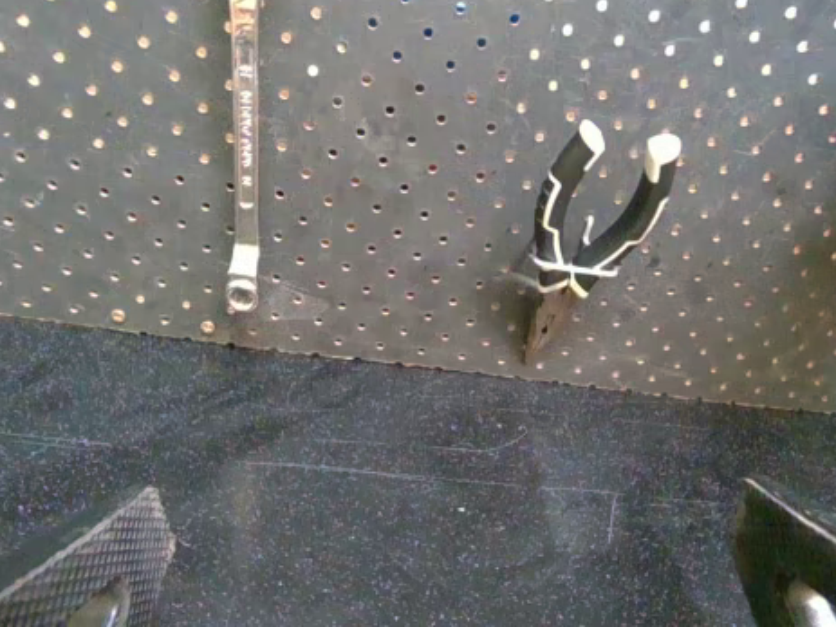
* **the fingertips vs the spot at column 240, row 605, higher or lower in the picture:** higher
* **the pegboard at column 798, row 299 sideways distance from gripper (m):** 0.213 to the right
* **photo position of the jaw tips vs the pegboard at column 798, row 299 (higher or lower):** lower
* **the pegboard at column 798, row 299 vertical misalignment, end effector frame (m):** 0.089 down
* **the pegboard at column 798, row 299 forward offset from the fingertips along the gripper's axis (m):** 0.276
